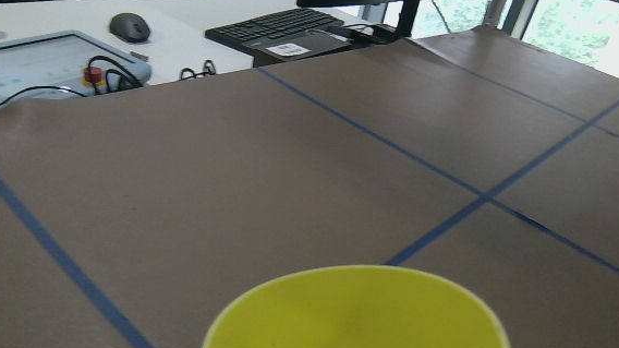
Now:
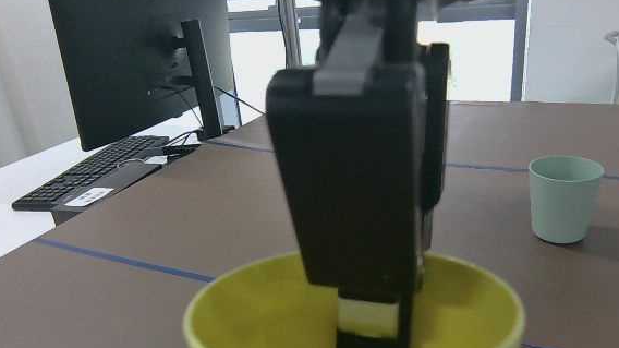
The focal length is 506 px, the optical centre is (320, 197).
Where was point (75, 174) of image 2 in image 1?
[261, 24]
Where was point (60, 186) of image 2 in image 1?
[248, 30]
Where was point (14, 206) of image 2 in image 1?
[206, 34]
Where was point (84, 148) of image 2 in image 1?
[297, 4]
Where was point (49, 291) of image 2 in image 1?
[278, 117]
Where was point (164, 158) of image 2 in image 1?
[349, 40]
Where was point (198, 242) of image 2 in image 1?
[407, 127]
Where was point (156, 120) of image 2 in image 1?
[360, 1]
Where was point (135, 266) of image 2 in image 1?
[351, 126]
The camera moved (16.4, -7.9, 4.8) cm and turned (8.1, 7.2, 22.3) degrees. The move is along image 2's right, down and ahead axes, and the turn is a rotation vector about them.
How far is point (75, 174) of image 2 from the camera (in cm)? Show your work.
In image 1: (261, 24)
Lens distortion: small
With the camera's turn undone = (261, 24) rotated by (-8.1, -7.2, -22.3) degrees = (152, 142)
Parallax in x = 152 - 75 = 77 px
Pixels from centre = 152 - 320 = -168 px
Depth = (focal length × move right - pixels from centre × move ahead) / parallax = (506 × 16.4 - (-168) × 4.8) / 77 = (8298.4 - (-806.4)) / 77 = 9104.8 / 77 = 118.2 cm
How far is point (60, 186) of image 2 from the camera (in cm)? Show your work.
In image 1: (248, 30)
Lens distortion: small
With the camera's turn undone = (248, 30) rotated by (-8.1, -7.2, -22.3) degrees = (141, 152)
Parallax in x = 141 - 60 = 81 px
Pixels from centre = 141 - 320 = -179 px
Depth = (focal length × move right - pixels from centre × move ahead) / parallax = (506 × 16.4 - (-179) × 4.8) / 81 = (8298.4 - (-859.2)) / 81 = 9157.6 / 81 = 113.1 cm
